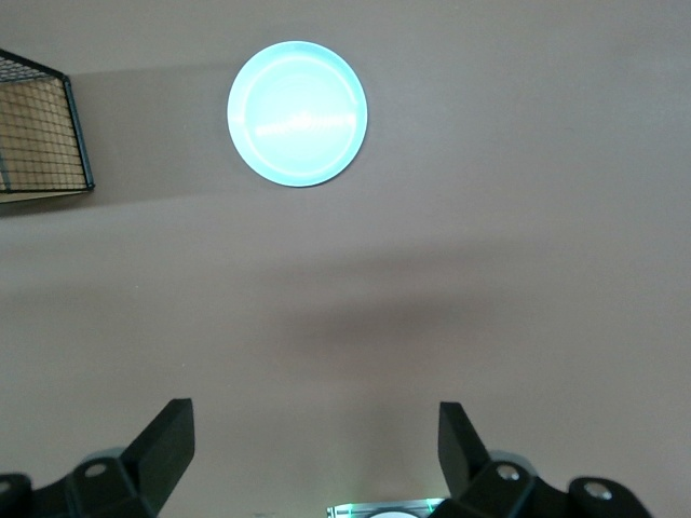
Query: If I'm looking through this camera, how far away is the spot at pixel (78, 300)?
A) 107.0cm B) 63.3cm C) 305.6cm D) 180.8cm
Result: B
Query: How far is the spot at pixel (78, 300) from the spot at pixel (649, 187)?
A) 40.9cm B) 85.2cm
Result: B
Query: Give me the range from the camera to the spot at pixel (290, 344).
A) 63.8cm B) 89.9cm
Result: A
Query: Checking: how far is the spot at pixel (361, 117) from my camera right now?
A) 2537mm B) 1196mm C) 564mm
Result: C
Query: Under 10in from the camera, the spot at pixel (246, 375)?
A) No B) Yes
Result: A
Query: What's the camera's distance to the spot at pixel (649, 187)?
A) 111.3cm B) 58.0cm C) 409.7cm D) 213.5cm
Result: B
